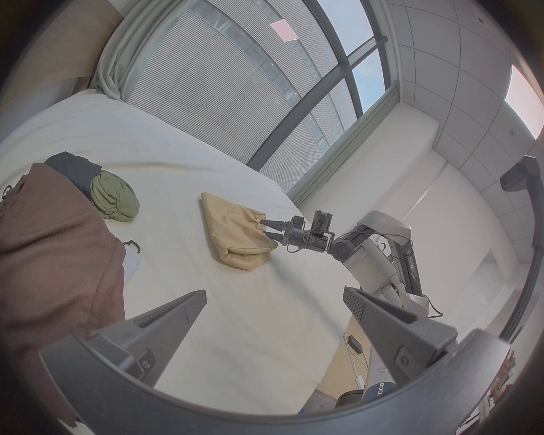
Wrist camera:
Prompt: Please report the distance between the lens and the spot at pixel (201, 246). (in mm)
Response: 339 mm

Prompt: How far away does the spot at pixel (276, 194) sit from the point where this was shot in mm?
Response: 1322 mm

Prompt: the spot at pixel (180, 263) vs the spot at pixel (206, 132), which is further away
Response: the spot at pixel (206, 132)

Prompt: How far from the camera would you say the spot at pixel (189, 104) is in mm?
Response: 855 mm

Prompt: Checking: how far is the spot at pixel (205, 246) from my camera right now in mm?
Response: 348 mm

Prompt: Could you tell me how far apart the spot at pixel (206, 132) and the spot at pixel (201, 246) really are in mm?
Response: 1181 mm

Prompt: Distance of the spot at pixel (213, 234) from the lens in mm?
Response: 367 mm

